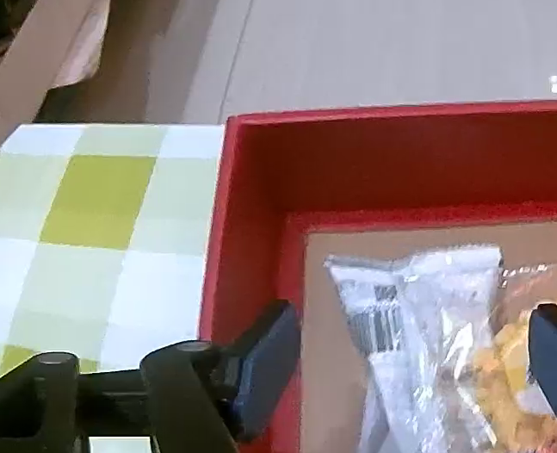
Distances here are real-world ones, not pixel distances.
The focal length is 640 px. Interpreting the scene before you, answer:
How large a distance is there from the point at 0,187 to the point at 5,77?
0.193 meters

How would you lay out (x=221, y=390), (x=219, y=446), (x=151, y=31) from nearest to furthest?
(x=219, y=446)
(x=221, y=390)
(x=151, y=31)

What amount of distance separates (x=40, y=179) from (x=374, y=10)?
0.520 meters

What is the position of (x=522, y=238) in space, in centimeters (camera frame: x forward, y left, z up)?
(26.5, -10.5, -0.6)

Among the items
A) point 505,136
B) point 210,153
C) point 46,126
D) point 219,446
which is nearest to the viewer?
point 219,446

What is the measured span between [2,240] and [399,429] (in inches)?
9.06

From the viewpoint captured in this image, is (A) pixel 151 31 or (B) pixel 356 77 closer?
(B) pixel 356 77

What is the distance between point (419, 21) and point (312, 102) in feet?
0.554

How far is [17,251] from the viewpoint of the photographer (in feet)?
1.046

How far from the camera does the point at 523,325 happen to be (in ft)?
0.675

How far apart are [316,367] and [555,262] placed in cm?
11.1

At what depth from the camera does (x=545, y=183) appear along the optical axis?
0.828 ft

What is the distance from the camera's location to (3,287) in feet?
1.015

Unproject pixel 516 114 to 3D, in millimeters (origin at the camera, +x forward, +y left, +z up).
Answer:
(222, -87, 41)

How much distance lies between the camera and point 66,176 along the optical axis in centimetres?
33.7

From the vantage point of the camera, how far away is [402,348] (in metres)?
0.222

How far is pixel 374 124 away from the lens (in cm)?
23.5

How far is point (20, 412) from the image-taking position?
89 millimetres

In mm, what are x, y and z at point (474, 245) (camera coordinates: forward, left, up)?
(267, -84, -9)

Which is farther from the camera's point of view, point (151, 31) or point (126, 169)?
point (151, 31)

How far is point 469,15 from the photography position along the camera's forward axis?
70.5 cm

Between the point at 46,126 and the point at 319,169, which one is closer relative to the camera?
the point at 319,169

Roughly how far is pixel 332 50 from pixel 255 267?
518 millimetres
